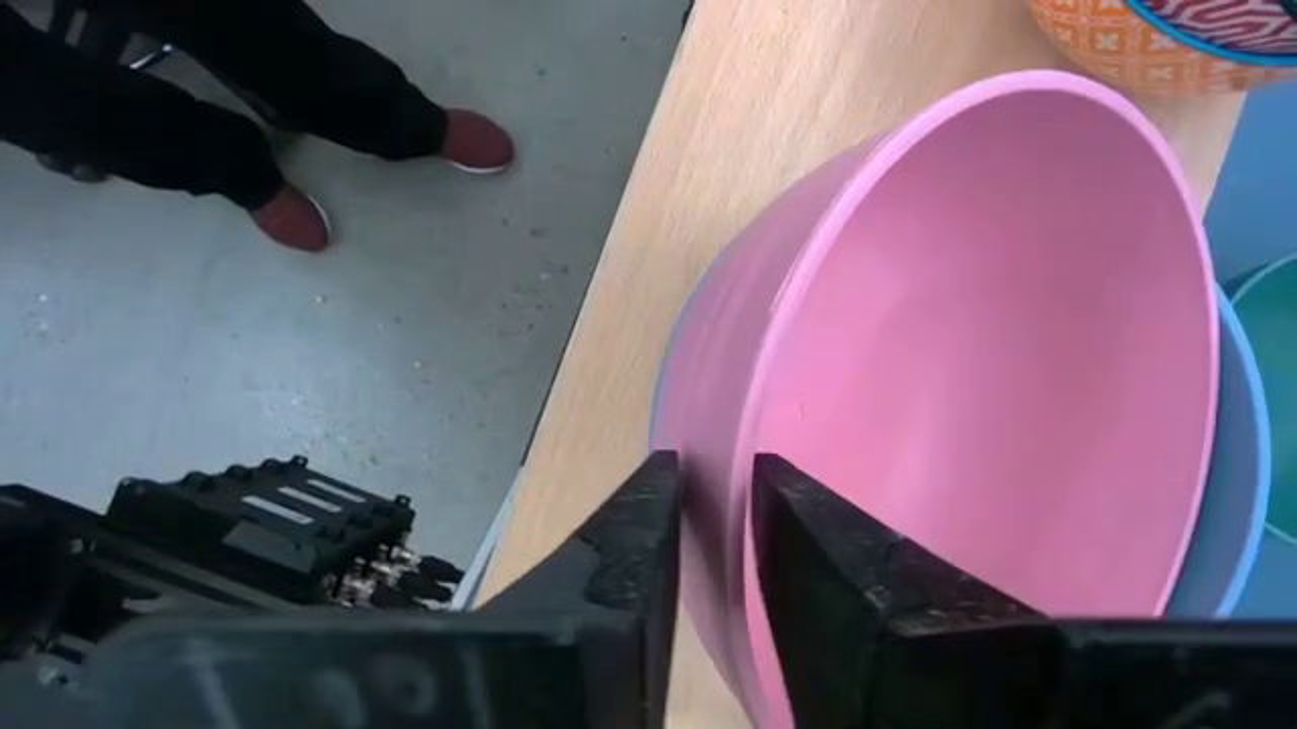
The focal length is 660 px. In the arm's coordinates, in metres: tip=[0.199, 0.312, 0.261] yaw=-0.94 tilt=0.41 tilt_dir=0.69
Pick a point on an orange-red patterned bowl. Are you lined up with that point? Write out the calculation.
Orange-red patterned bowl: pixel (1131, 57)
Spot straight below the gripper: (719, 478)
Offset right in the image ≈ 0.129 m
Offset up in the image ≈ 0.115 m
Image right, in the arm's axes = (cos(yaw), sin(yaw)) = (cos(-0.94), sin(-0.94)) = (0.590, -0.808)
Image up, in the arm's axes = (-sin(yaw), cos(yaw)) = (0.808, 0.590)
Move = offset right · image right + offset up · image up = 0.129 · (0.590, -0.808) + 0.115 · (0.808, 0.590) = (0.169, -0.036) m
Target = tip + move = (0.199, 0.312) + (0.169, -0.036) = (0.368, 0.276) m
Distance to move = √(0.169² + (-0.036)²) = 0.173 m
Lined up (within 0.02 m)? 0.173 ≥ 0.02, so no
